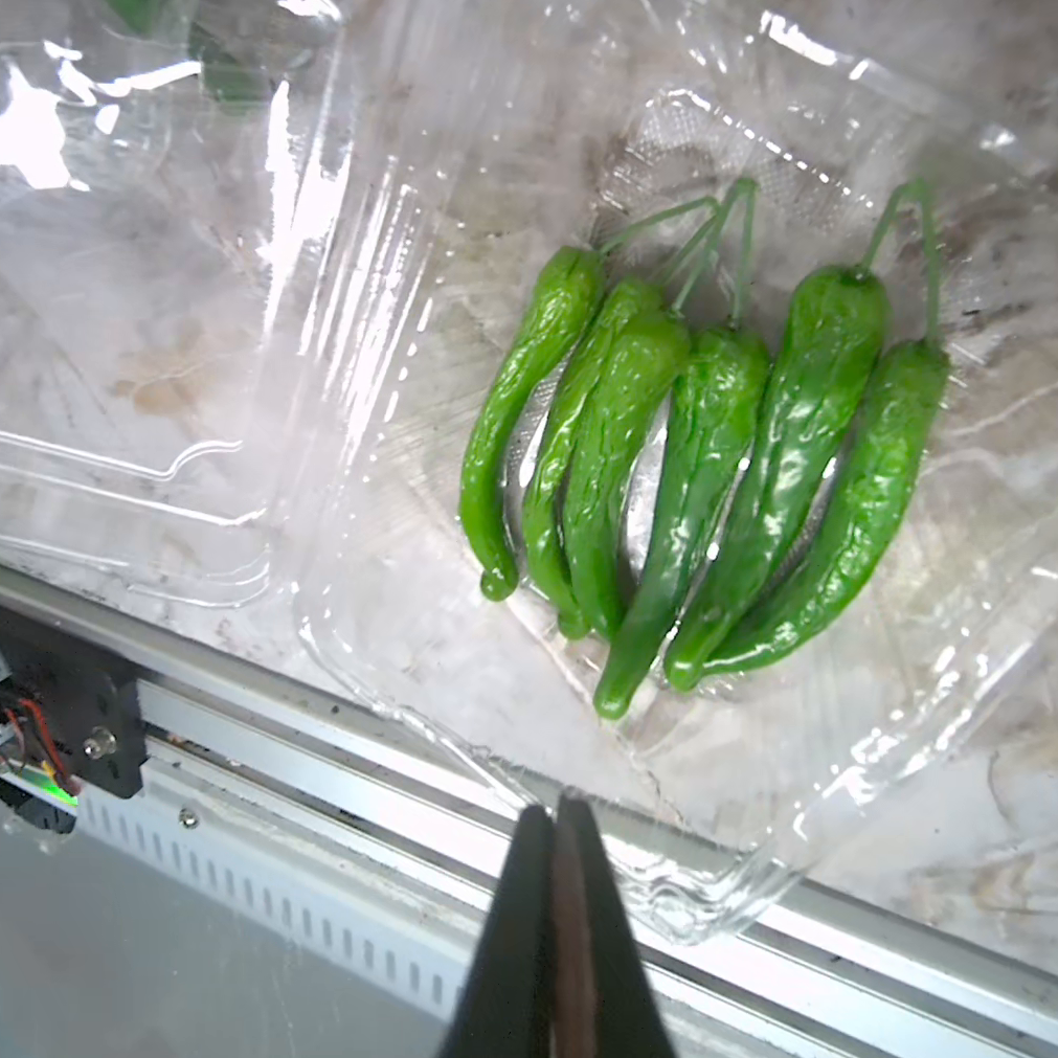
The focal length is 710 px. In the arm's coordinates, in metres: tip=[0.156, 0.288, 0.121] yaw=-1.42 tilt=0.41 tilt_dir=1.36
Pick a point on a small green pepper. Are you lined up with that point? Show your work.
Small green pepper: at (573, 275)
Going straight down, the gripper lands at: (701, 544)
Gap right in the picture ≈ -0.038 m
Gap up in the picture ≈ 0.059 m
Picture right, in the arm's axes = (cos(yaw), sin(yaw)) = (cos(-1.42), sin(-1.42)) = (0.150, -0.989)
Picture up, in the arm's axes = (-sin(yaw), cos(yaw)) = (0.989, 0.150)
Move = gap right × picture right + gap up × picture up = -0.038 × (0.150, -0.989) + 0.059 × (0.989, 0.150) = (0.053, 0.046) m
Goal = tip + move = (0.156, 0.288) + (0.053, 0.046) = (0.209, 0.334) m
Distance to move = √(0.053² + 0.046²) = 0.070 m
Lined up (within 0.02 m)? 0.070 ≥ 0.02, so no
